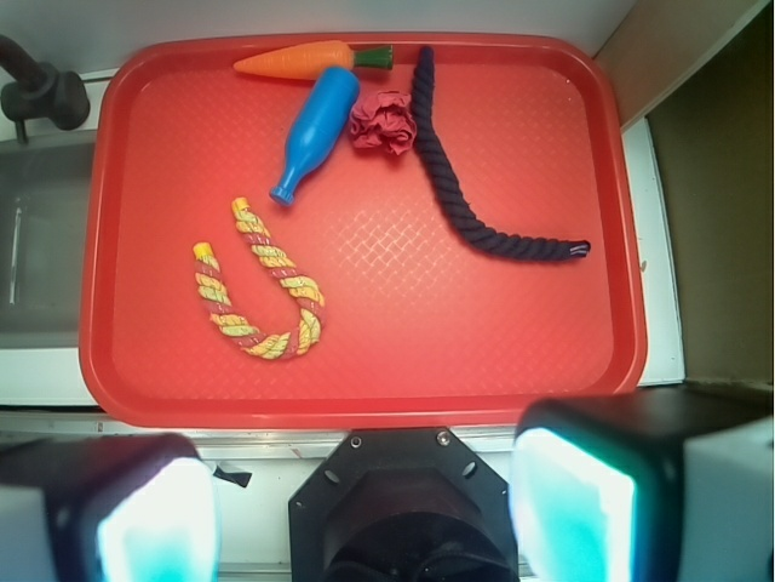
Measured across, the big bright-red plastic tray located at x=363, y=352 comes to 16 inches.
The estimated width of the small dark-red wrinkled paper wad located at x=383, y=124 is 2 inches.
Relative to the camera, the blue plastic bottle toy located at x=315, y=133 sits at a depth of 11 inches.
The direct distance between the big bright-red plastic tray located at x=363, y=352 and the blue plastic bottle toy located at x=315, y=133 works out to 6 inches.
